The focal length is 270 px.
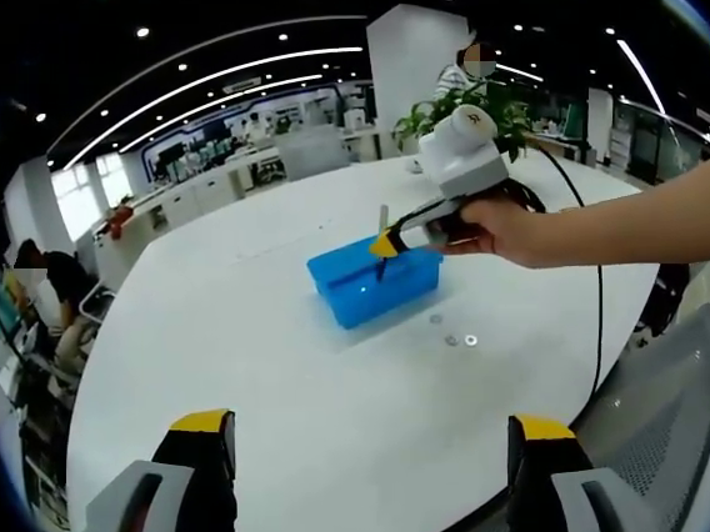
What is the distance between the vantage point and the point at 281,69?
4.056m

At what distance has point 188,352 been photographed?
1.120ft

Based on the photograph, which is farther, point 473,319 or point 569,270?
point 569,270

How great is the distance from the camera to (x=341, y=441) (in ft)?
0.697

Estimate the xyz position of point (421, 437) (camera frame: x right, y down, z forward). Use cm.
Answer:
(6.0, 15.9, 20.2)

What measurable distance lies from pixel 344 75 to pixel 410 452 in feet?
19.353

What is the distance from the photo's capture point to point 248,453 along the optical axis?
207 millimetres

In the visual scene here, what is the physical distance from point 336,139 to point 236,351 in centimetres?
160.1

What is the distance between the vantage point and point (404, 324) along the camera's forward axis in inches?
12.94

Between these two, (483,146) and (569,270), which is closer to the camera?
(483,146)

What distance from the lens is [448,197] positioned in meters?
0.215

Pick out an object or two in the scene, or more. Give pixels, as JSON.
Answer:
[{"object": "grey chair", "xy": [659, 413]}]

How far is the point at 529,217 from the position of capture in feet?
0.617

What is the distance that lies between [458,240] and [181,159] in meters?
5.671

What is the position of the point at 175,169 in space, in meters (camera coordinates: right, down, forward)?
(-3.594, -1.991, 4.137)

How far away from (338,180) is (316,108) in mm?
4738

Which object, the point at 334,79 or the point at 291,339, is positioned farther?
the point at 334,79

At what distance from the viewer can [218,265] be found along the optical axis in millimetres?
562
